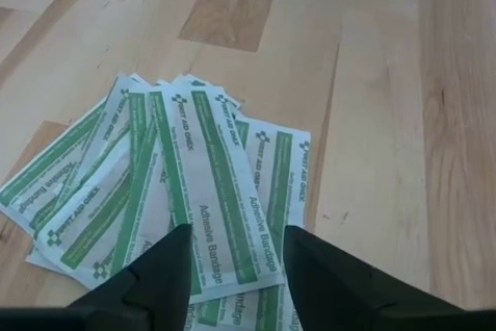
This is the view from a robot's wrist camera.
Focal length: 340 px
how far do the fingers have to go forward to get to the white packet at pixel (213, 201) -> 1.2 in
